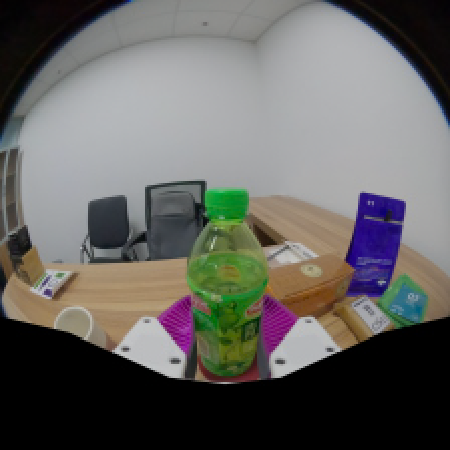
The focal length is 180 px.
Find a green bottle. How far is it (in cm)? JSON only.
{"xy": [228, 302], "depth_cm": 8.6}
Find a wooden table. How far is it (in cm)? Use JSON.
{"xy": [322, 217], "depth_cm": 72.7}
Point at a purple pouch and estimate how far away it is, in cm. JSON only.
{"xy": [374, 232], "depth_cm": 22.0}
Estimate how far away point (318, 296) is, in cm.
19.7
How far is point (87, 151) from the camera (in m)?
1.095
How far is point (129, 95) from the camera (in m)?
1.047
